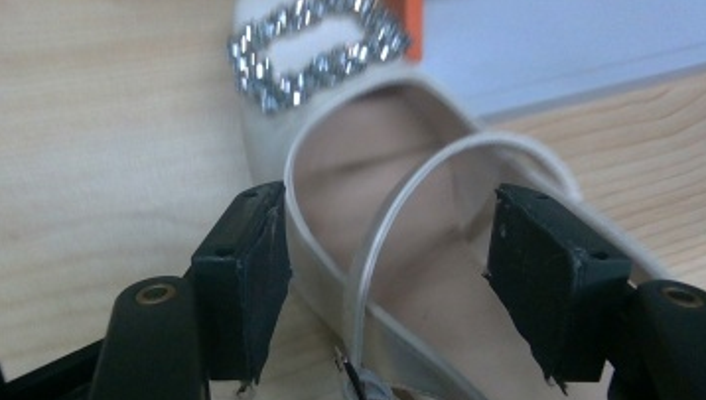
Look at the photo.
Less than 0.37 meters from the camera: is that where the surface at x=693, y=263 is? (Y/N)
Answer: Y
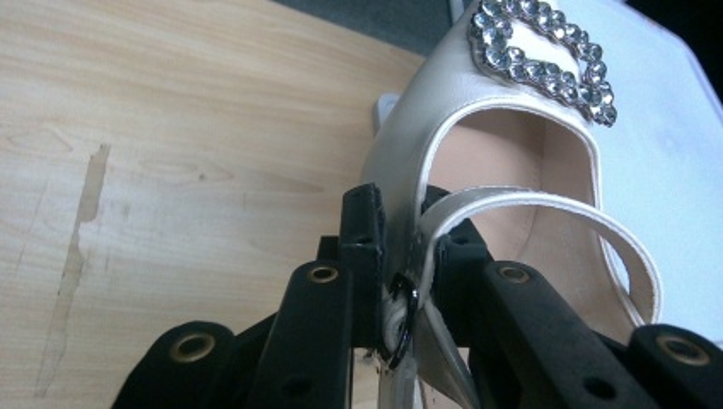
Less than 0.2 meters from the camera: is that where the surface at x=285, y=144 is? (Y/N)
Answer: N
